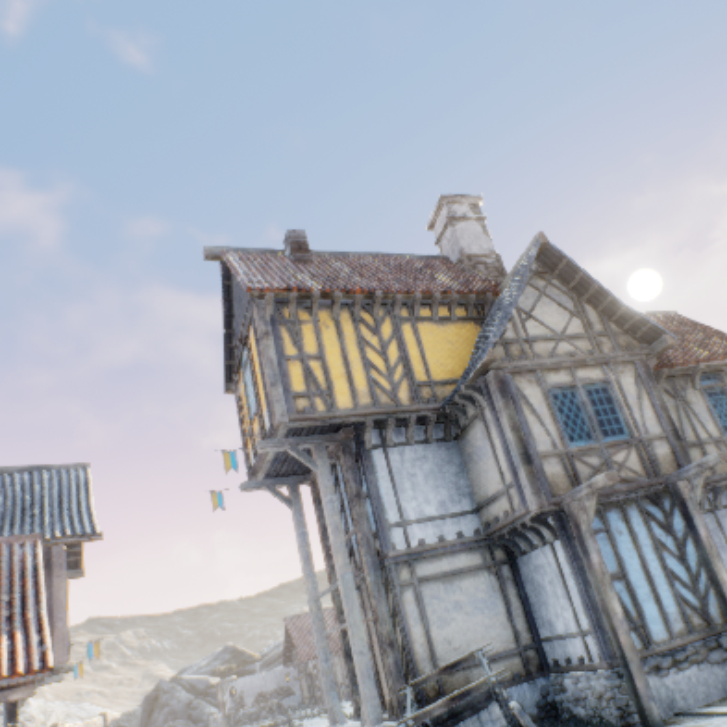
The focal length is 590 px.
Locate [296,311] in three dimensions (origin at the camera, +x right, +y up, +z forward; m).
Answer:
(-1.45, 1.15, 13.63)

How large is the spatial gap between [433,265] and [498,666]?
36.2 feet

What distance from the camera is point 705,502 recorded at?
13.9m

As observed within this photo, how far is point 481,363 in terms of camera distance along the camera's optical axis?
1168 cm

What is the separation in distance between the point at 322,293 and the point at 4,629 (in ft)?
29.2

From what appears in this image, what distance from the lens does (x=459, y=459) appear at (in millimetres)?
13679

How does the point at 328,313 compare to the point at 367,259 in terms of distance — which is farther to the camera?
the point at 367,259

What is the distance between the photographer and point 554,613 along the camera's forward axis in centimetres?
1151

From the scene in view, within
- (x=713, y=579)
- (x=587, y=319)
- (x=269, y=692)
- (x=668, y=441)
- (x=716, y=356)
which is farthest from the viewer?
(x=269, y=692)

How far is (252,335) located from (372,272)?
388 centimetres

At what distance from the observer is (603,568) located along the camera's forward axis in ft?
33.6

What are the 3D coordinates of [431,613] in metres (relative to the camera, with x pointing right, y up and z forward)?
(1.42, -5.09, 11.66)

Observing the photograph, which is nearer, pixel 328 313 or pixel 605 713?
pixel 605 713

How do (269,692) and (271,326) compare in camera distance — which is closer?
(271,326)

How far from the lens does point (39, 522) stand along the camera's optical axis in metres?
16.8

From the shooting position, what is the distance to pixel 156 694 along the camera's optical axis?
49.2m

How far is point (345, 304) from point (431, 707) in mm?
8793

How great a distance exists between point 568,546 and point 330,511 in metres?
4.85

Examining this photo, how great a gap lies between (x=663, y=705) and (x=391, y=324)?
374 inches

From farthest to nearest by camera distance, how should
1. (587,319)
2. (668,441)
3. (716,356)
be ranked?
(716,356)
(587,319)
(668,441)

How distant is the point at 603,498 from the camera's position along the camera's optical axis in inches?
448

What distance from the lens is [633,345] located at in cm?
1355

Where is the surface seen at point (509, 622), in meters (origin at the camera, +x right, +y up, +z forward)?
(3.13, -5.50, 12.05)
